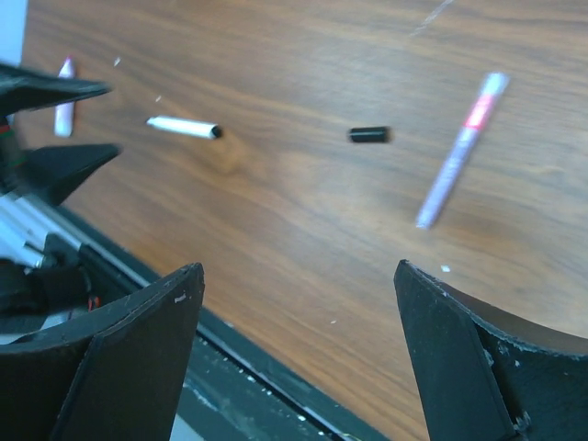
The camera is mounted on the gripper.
Versus the lilac-tinted pen at (494, 83), is the black cap at (360, 133) further right or further left in the image? Return JSON.
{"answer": "left"}
If the gripper moves 10cm straight forward, do its fingertips undershoot the position level with the black cap at (360, 133)? Return JSON.
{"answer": true}
